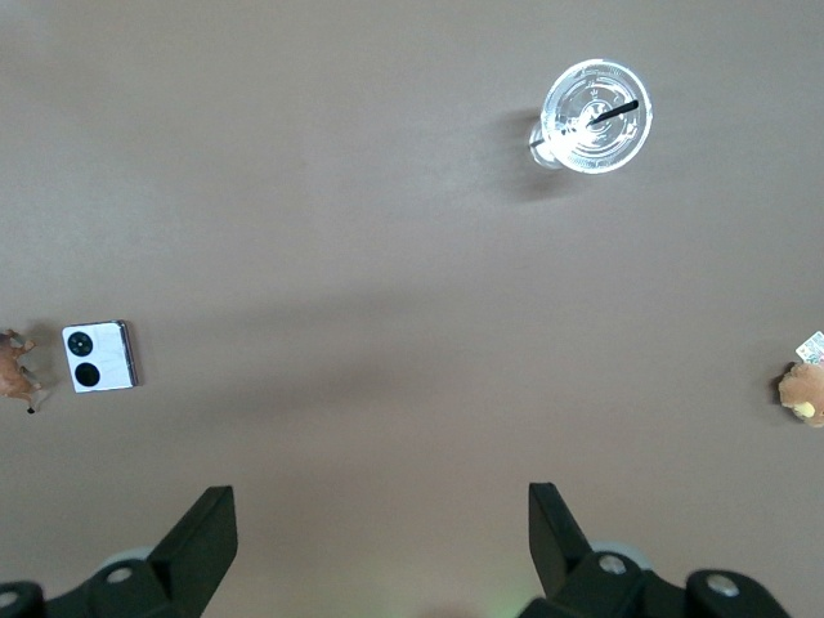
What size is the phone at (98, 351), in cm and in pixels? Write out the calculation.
Actual size ≈ 8.4 cm
Edges: (93, 323), (106, 389)
Apparent size = sqrt((106 - 93)^2 + (389 - 323)^2) = 67 px
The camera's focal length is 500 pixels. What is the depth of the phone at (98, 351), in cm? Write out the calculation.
Depth = focal length * actual size / apparent size = 500 * 8.4 / 67 = 62.7 cm
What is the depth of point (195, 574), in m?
0.122
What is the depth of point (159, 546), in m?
0.116
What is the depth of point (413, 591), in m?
0.685
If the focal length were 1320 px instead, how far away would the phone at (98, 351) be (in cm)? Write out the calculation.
Depth = focal length * actual size / apparent size = 1320 * 8.4 / 67 = 165.5 cm
